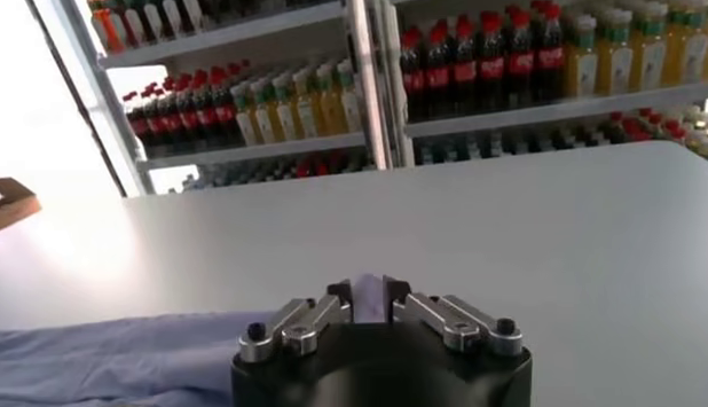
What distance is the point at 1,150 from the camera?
2.466 m

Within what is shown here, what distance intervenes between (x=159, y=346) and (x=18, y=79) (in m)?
2.640

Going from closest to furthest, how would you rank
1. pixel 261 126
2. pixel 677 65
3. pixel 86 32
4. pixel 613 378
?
pixel 613 378, pixel 677 65, pixel 261 126, pixel 86 32

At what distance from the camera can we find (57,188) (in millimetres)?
2492

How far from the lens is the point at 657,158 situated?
18.94 inches

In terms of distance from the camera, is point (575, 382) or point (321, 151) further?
point (321, 151)

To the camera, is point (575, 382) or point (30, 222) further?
point (30, 222)

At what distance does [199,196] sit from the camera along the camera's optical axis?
27.79 inches

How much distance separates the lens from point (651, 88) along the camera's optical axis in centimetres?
91.8

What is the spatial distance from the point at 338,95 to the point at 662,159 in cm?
83.4

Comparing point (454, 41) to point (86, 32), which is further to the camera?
point (86, 32)

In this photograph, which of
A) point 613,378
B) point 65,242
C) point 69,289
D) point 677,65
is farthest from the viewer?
point 677,65

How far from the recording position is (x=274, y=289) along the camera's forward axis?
1.317ft

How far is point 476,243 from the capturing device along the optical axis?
40.1cm

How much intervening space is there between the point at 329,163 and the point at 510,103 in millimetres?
614

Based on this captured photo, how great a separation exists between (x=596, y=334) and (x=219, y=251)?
1.385ft

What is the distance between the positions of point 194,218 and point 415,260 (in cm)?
39.3

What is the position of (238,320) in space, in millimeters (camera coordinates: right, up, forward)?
(-106, -108, 350)

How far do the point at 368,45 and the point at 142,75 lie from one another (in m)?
1.495

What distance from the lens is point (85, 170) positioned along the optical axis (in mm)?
2350

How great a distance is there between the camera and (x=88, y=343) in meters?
0.372

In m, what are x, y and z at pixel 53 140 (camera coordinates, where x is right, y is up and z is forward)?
(-1.823, 0.382, 2.312)

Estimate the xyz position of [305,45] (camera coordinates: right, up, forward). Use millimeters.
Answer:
(-179, 579, 1399)
